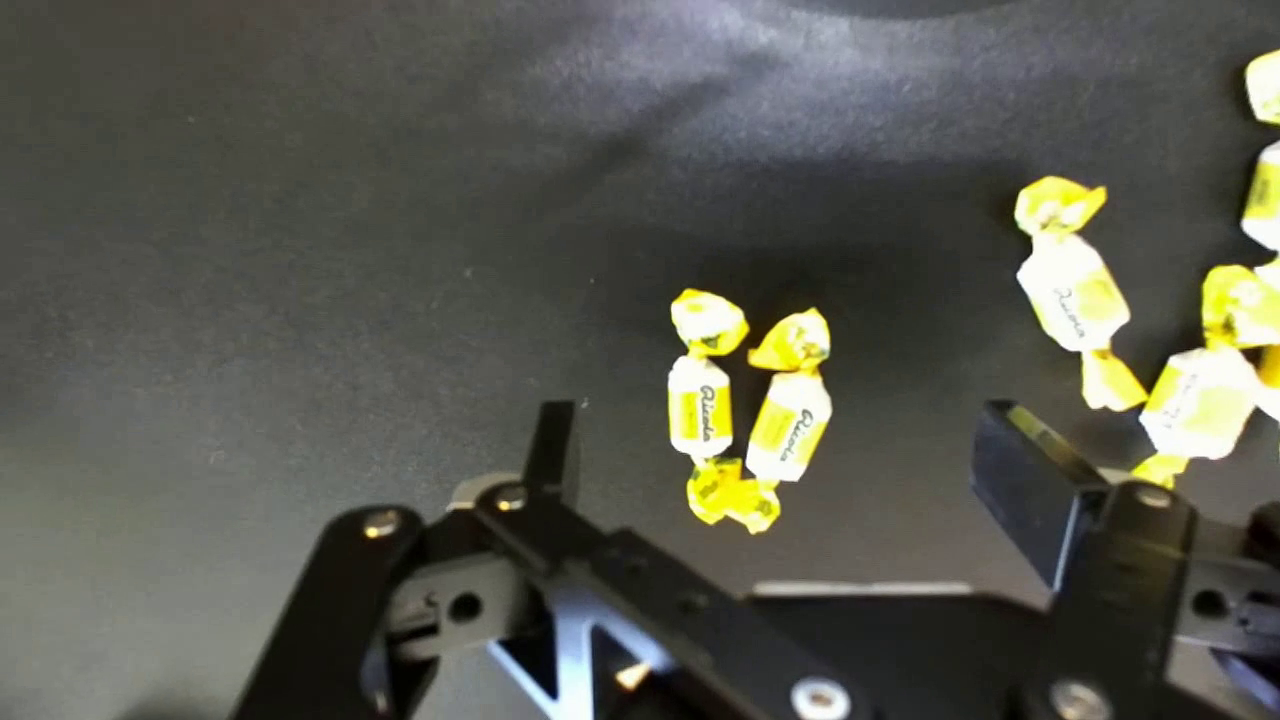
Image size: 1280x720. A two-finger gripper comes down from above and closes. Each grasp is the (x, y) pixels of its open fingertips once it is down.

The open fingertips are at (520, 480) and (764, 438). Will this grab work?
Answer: No

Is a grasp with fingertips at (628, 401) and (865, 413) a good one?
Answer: Yes

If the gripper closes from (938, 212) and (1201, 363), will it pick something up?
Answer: No

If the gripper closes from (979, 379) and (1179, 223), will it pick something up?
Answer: Yes

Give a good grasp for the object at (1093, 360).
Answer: [[974, 315], [1152, 266]]

